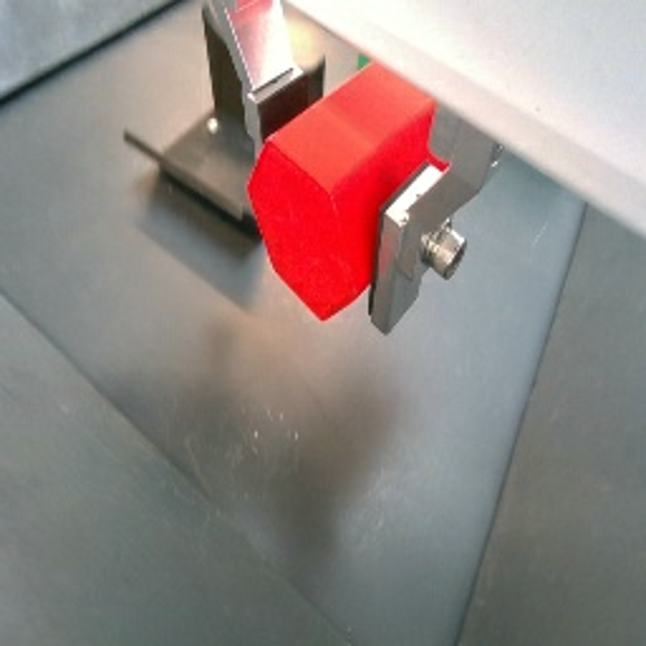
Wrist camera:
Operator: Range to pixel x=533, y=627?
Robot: The camera is 16cm from pixel x=533, y=627.
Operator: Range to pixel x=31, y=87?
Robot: The camera is 39cm from pixel x=31, y=87.
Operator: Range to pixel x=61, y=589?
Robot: The camera is 14cm from pixel x=61, y=589.
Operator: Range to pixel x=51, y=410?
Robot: The camera is 20cm from pixel x=51, y=410.
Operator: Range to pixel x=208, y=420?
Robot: The camera is 24cm from pixel x=208, y=420.
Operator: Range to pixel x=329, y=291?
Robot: The camera is 13cm from pixel x=329, y=291.
